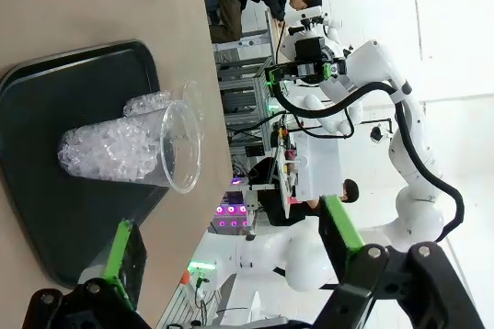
Operator: which is nearer, the cup seen at 152,149 or the tray
Robot: cup
Operator: Quick check: width of the ice seen at 120,149? In millimetres, please. Digits only.
Robot: 61
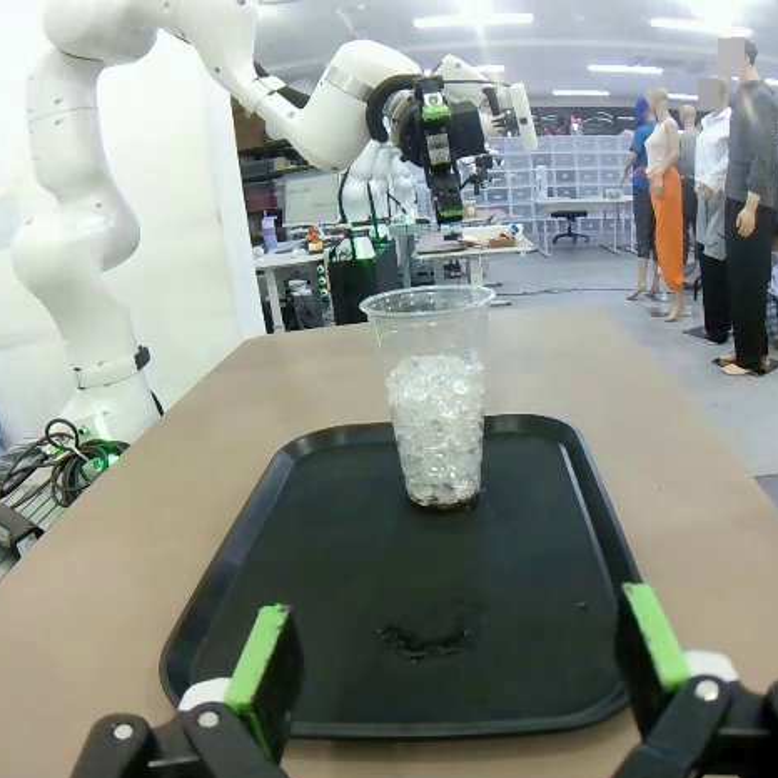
Operator: which is nearer, the cup seen at 431,329 or the black rectangular tray
Robot: black rectangular tray
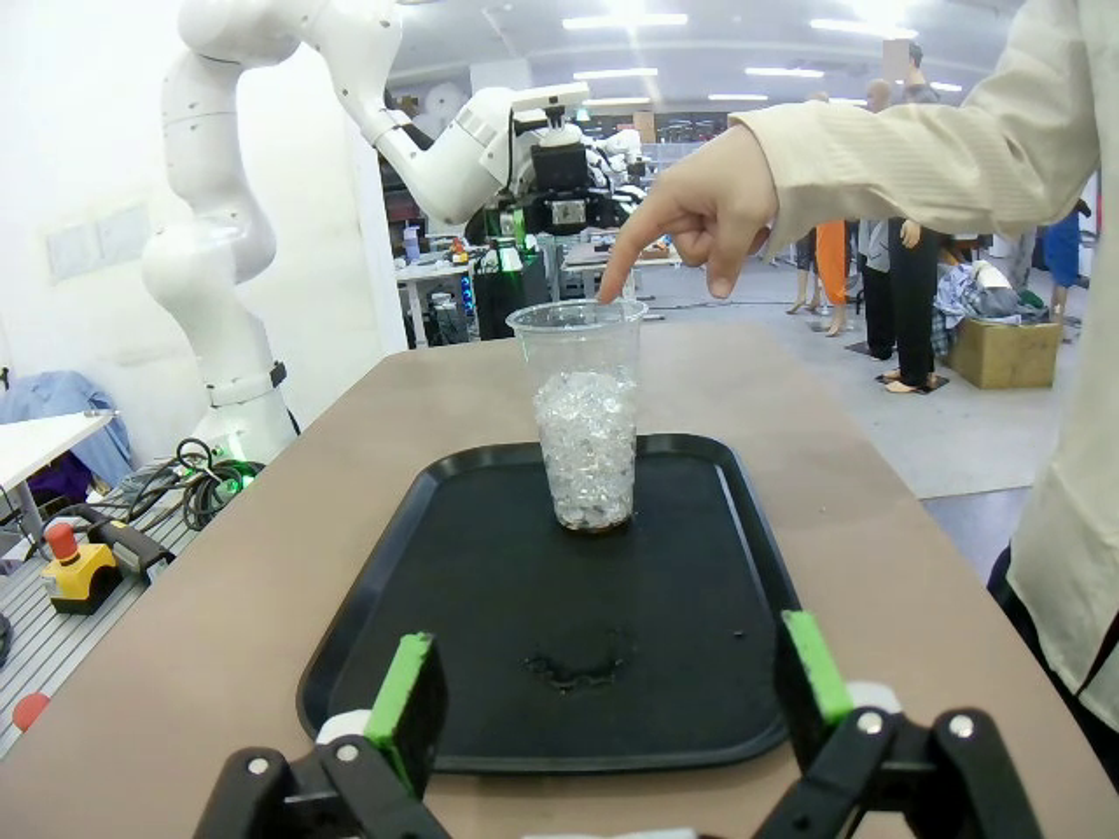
Operator: which is nearer, the iced cup or the black rectangular tray
Robot: black rectangular tray
